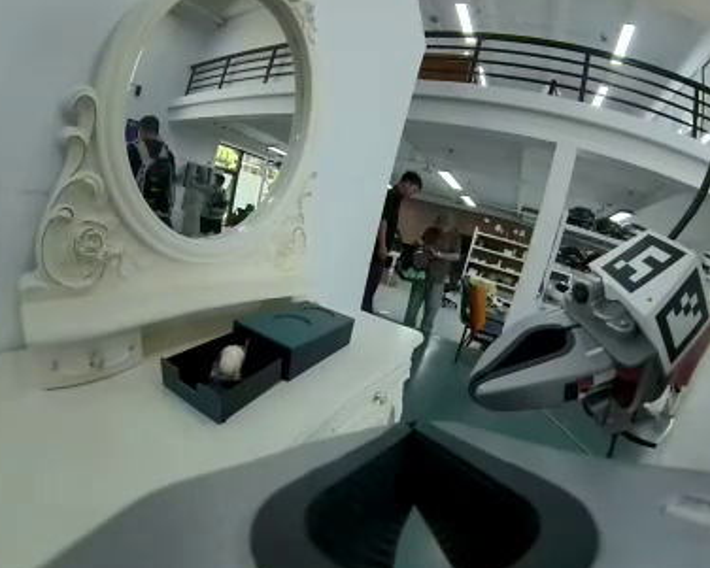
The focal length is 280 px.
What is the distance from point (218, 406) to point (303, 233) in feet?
1.998

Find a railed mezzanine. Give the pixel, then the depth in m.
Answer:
(601,72), 1.959 m

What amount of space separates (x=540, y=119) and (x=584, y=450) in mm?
2980

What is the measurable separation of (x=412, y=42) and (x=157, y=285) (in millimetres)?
1381

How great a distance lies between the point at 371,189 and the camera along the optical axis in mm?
1207

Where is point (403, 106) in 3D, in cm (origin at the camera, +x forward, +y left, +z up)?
(120.7, -20.4, 83.7)

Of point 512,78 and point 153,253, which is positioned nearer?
point 153,253

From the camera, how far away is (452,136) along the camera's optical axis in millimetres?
3189

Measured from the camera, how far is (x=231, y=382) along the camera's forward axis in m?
0.467

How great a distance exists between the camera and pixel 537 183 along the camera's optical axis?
3.580m

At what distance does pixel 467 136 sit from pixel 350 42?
282.1cm

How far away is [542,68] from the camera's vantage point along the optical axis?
2279mm

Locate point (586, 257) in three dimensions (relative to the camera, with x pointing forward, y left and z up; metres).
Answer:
(2.327, -2.328, 0.287)

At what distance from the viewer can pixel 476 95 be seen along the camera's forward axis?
2.497 metres

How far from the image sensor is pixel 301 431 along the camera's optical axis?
0.405 meters

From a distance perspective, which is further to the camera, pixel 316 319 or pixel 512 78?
pixel 512 78

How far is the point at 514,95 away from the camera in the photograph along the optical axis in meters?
2.313
